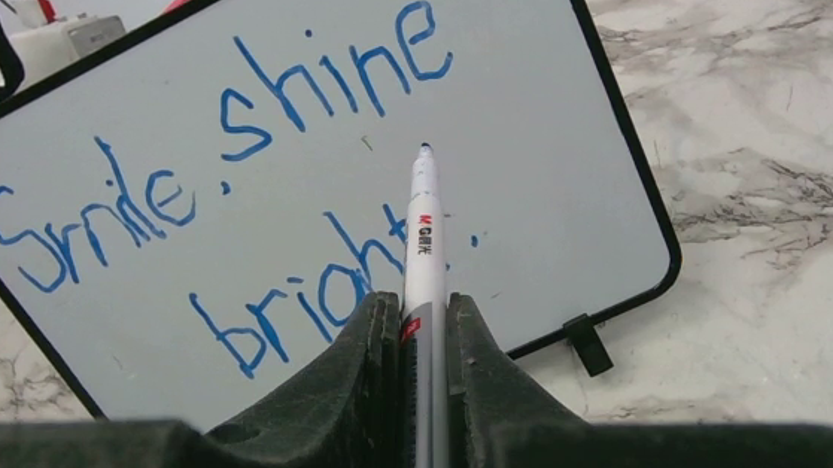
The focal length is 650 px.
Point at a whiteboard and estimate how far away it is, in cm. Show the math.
Pixel: (237, 191)
Edge pixels: (12, 306), (606, 58)
Size in the image = sqrt((606 - 12)^2 + (306 - 58)^2) = 644 px
Physical size: about 29.6 cm
Distance = focal length * physical size / size in the image = 650 * 29.6 / 644 = 29.9 cm
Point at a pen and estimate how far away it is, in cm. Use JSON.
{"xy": [420, 325], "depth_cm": 12.1}
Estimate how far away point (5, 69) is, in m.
0.338
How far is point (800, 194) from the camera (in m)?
0.344
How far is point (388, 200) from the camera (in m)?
0.291
